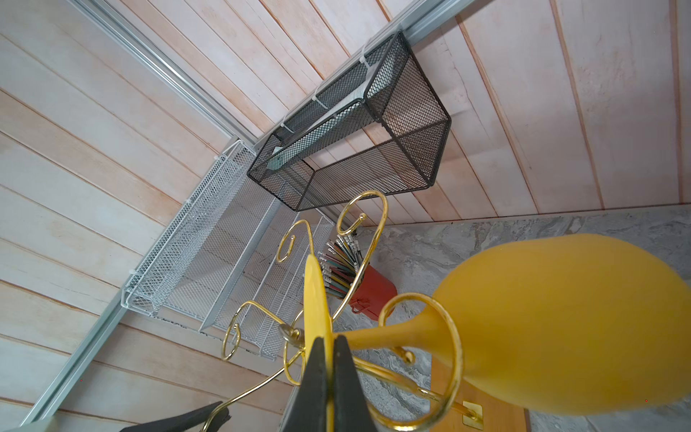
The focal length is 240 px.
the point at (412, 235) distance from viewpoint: 60 centimeters.
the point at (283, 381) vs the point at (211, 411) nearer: The point at (211, 411).
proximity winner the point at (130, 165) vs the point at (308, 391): The point at (308, 391).
